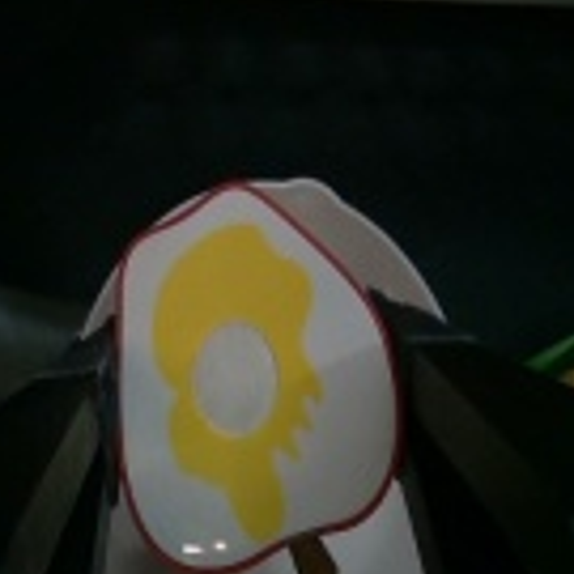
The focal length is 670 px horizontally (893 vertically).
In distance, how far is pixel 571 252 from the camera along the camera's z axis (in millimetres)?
243

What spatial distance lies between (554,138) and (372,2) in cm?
7.7

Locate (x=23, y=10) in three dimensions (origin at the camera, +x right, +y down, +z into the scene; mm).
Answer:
(-94, -74, 228)

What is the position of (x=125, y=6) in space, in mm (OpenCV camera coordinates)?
(-59, -77, 236)

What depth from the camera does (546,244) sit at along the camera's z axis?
0.794 feet

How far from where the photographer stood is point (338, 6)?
25.0 cm

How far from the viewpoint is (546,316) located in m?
0.235

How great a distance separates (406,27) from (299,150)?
5.8 centimetres

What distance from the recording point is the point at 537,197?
0.246 meters

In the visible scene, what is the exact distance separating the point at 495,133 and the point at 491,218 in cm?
2.6

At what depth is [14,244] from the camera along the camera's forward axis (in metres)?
0.208

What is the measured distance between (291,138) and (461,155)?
0.061 metres

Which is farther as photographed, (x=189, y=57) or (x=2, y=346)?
(x=189, y=57)

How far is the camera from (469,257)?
0.235 metres

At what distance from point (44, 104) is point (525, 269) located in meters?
0.170

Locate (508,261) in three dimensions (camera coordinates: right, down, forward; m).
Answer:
(0.075, -0.007, 0.238)

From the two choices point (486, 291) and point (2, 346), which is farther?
point (486, 291)

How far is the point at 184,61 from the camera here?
0.234 metres

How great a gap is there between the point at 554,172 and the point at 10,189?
19.1 cm

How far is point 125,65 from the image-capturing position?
230 mm
